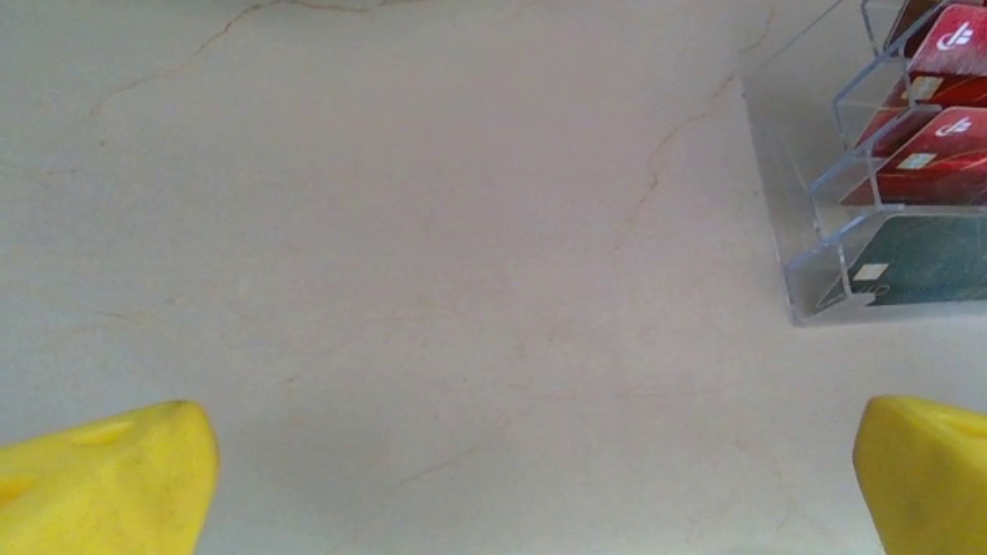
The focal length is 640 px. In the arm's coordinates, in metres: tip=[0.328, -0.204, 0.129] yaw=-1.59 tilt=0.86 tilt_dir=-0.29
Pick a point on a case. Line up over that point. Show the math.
Case: at (865, 258)
Going straight down, the gripper lands at: (424, 437)
Offset right in the image ≈ 0.143 m
Offset up in the image ≈ 0.055 m
Image right, in the arm's axes = (cos(yaw), sin(yaw)) = (cos(-1.59), sin(-1.59)) = (-0.019, -1.000)
Image up, in the arm's axes = (-sin(yaw), cos(yaw)) = (1.000, -0.019)
Move = offset right · image right + offset up · image up = 0.143 · (-0.019, -1.000) + 0.055 · (1.000, -0.019) = (0.052, -0.144) m
Target = tip + move = (0.328, -0.204) + (0.052, -0.144) = (0.380, -0.348) m
Distance to move = √(0.052² + (-0.144)²) = 0.153 m
Lined up before the move (within 0.02 m)? 0.153 ≥ 0.02, so no
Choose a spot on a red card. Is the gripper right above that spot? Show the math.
Red card: at (973, 157)
Going straight down, the gripper lands at: (424, 437)
Offset right in the image ≈ 0.173 m
Offset up in the image ≈ 0.086 m
Image right, in the arm's axes = (cos(yaw), sin(yaw)) = (cos(-1.59), sin(-1.59)) = (-0.019, -1.000)
Image up, in the arm's axes = (-sin(yaw), cos(yaw)) = (1.000, -0.019)
Move = offset right · image right + offset up · image up = 0.173 · (-0.019, -1.000) + 0.086 · (1.000, -0.019) = (0.083, -0.175) m
Target = tip + move = (0.328, -0.204) + (0.083, -0.175) = (0.411, -0.379) m
Distance to move = √(0.083² + (-0.175)²) = 0.194 m
Lined up (within 0.02 m)? 0.194 ≥ 0.02, so no
